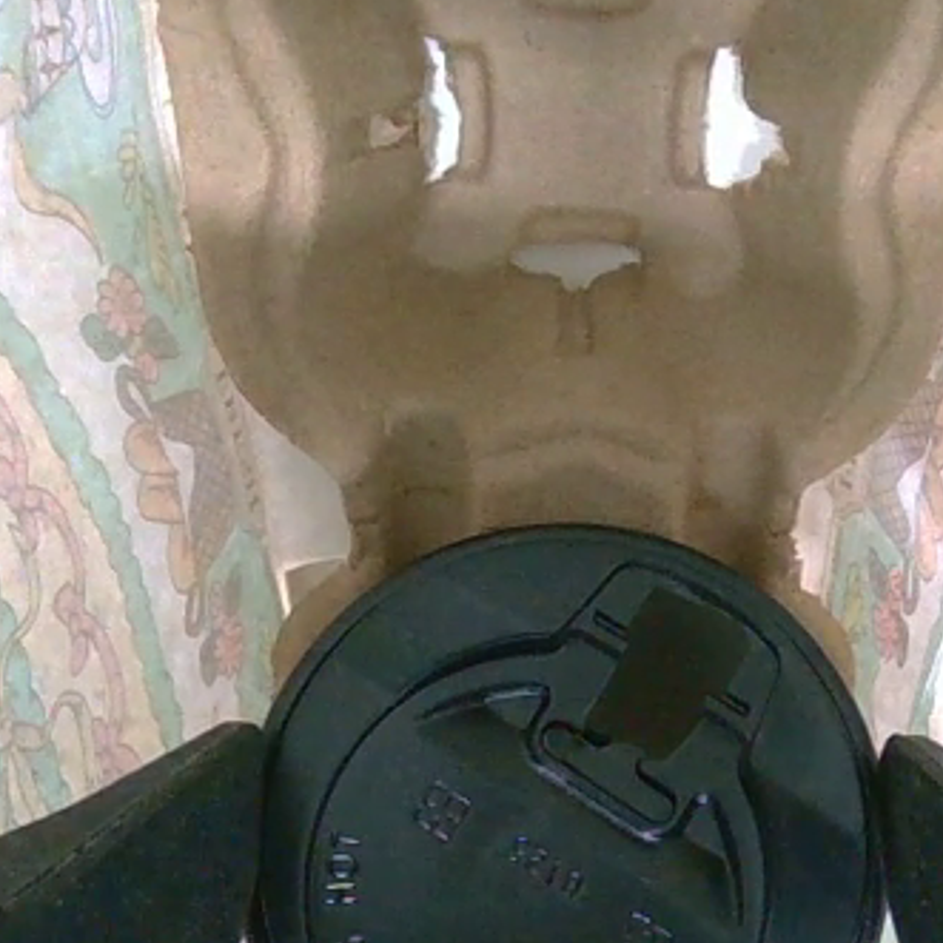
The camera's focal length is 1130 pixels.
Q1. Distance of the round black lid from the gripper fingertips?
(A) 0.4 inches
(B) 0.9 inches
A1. (B) 0.9 inches

